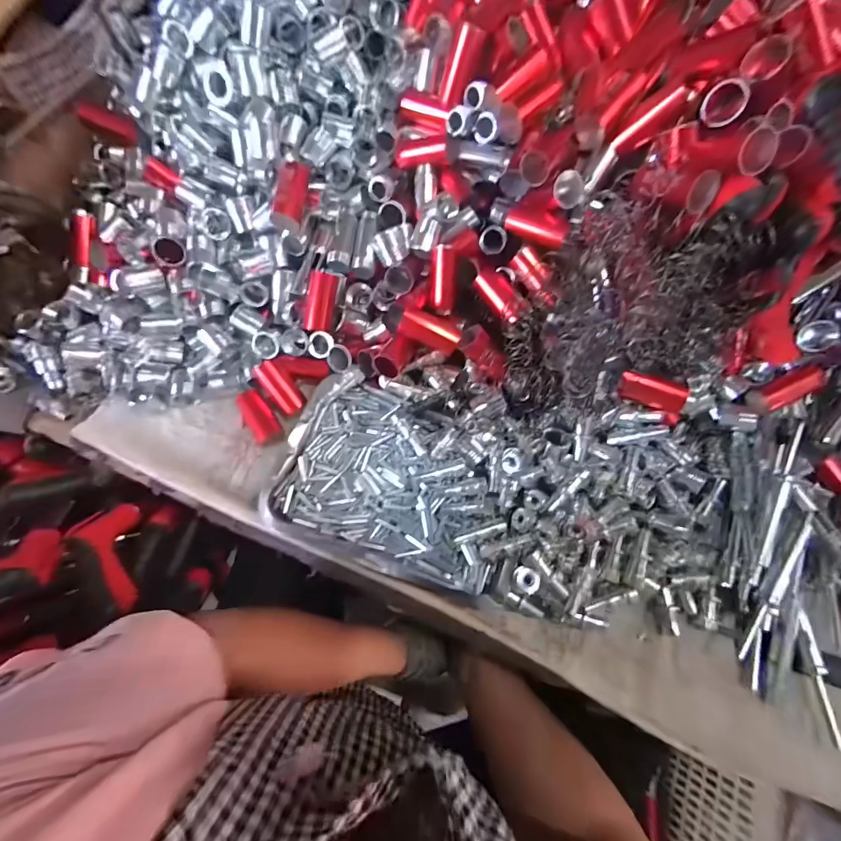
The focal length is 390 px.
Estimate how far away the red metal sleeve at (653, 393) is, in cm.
36.7
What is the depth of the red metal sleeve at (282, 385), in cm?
43.1
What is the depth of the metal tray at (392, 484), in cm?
39.5
